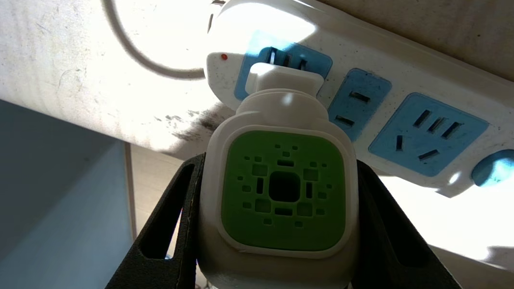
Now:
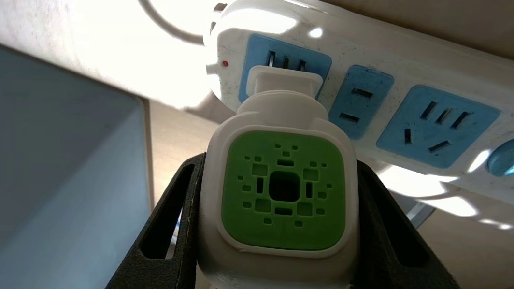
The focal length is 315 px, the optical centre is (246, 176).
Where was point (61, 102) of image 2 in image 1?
[40, 138]
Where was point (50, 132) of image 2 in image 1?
[28, 167]
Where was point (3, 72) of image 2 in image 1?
out of view
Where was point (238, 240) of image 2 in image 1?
moved
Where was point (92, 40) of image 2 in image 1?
[56, 86]
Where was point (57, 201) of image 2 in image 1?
[33, 237]
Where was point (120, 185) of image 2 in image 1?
[100, 219]
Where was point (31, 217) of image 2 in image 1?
[4, 255]
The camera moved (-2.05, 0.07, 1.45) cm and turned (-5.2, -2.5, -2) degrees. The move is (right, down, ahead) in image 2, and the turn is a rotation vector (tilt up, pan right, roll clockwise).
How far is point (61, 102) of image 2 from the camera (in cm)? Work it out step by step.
In image 1: (40, 138)
Lens distortion: small
Without the rotation = (40, 138) rotated by (5.2, 2.5, 2) degrees = (58, 103)
Disparity in x = 58 - 61 = -3 px, too small to triangulate
Depth: about 110.7 cm
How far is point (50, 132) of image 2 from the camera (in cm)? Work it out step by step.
In image 1: (28, 167)
Lens distortion: small
Without the rotation = (28, 167) rotated by (5.2, 2.5, 2) degrees = (47, 132)
Disparity in x = 47 - 50 = -3 px, too small to triangulate
Depth: about 102.8 cm
